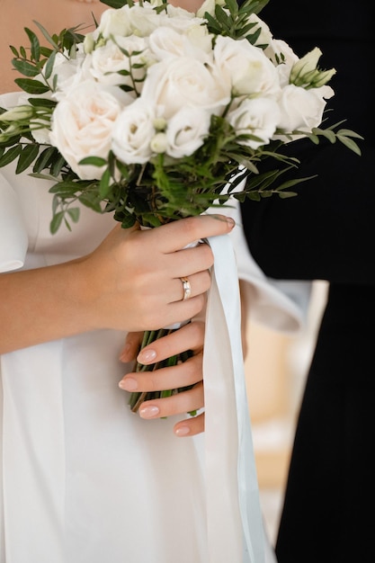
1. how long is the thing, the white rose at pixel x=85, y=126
7.9 centimetres or so.
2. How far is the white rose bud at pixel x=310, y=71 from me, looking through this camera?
It's roughly 99.6 centimetres from the lens.
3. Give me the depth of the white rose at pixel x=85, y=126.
92.1 centimetres.
